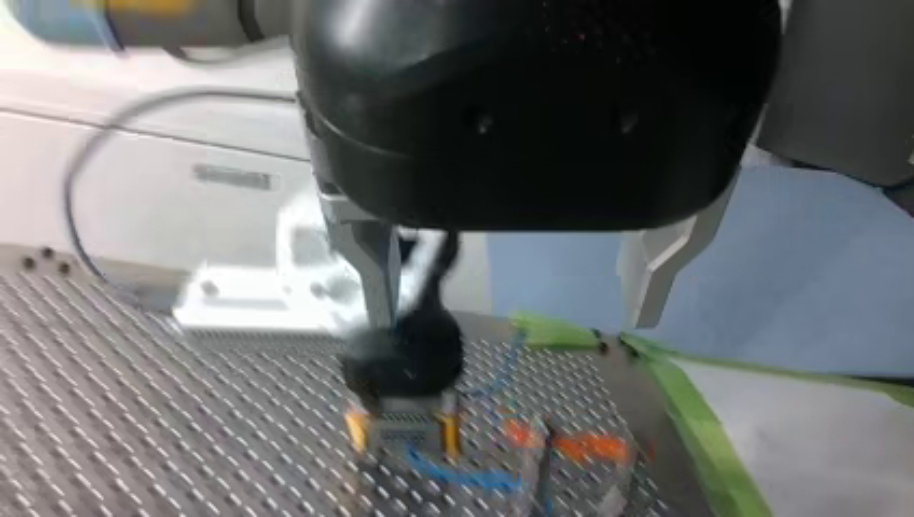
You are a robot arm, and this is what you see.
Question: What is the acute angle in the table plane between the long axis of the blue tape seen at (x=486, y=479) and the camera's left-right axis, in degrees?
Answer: 3

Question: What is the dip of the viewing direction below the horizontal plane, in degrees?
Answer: 19

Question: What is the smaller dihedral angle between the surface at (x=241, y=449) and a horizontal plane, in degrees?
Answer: 0

